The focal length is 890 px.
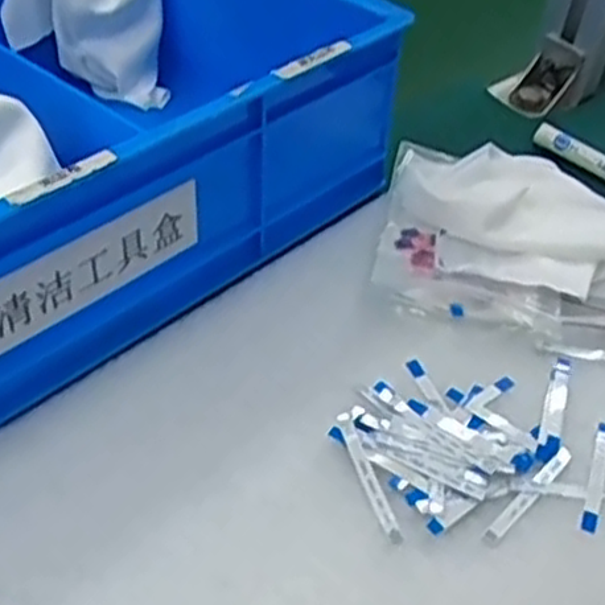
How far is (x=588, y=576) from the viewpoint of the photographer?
0.296 m

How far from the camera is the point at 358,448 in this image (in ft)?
1.051

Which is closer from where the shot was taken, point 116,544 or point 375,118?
point 116,544

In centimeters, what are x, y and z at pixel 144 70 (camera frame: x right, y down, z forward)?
(-8.6, -12.6, 49.5)

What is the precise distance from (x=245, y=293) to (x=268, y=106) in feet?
0.252

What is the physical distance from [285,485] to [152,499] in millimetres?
47

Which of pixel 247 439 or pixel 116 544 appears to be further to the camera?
pixel 247 439

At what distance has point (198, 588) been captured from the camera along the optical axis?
11.10 inches

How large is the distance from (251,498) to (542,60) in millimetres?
339

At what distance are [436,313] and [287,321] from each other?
63mm

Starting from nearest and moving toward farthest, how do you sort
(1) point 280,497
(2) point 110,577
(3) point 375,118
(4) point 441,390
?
(2) point 110,577 < (1) point 280,497 < (4) point 441,390 < (3) point 375,118

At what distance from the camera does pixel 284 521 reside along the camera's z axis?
30.2 cm

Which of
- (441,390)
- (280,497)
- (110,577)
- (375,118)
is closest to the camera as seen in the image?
(110,577)

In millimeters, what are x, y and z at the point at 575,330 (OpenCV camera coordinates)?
(112, 12, 369)

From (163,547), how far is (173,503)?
0.67 inches

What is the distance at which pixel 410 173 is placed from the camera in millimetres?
413

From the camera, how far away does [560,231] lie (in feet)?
1.328

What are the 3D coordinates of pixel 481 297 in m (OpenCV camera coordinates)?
(0.075, -0.002, 0.374)

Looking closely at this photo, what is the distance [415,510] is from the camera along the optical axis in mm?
305

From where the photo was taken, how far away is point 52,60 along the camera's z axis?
0.486m

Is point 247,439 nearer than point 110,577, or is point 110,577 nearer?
point 110,577

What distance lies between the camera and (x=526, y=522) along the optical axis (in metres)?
0.309

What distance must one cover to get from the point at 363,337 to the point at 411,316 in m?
0.022
